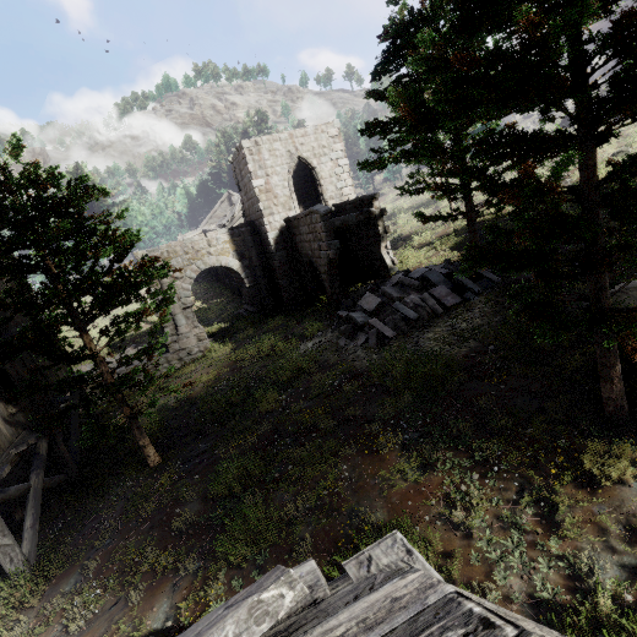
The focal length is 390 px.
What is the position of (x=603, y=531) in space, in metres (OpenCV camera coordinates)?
(3.86, 2.88, 5.40)

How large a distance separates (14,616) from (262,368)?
33.4ft

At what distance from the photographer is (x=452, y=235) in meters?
22.1

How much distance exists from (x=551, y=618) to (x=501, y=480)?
6.85ft

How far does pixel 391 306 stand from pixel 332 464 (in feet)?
26.0

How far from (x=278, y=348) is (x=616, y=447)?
12.9 meters

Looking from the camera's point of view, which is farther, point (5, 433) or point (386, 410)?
point (5, 433)

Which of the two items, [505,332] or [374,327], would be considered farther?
[374,327]

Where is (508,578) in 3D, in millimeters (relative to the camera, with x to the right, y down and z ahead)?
(2579, 3525, 5374)

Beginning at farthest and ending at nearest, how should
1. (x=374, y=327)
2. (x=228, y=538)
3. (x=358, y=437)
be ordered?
1. (x=374, y=327)
2. (x=358, y=437)
3. (x=228, y=538)

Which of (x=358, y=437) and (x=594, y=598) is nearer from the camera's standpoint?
(x=594, y=598)

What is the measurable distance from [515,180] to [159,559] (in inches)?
398

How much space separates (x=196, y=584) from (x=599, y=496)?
6.81m

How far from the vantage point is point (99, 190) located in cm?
1023

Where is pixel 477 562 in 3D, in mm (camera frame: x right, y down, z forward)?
(2255, 3474, 5634)

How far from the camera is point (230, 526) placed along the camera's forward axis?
24.6 ft

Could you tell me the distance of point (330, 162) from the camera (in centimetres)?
2305

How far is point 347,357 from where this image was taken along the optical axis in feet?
44.4

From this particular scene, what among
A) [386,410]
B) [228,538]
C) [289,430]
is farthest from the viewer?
[289,430]

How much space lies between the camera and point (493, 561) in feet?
18.4

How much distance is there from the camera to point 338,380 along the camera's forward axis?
12.1 metres

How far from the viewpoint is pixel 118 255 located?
11886 millimetres

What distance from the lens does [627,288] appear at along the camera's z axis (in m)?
9.56
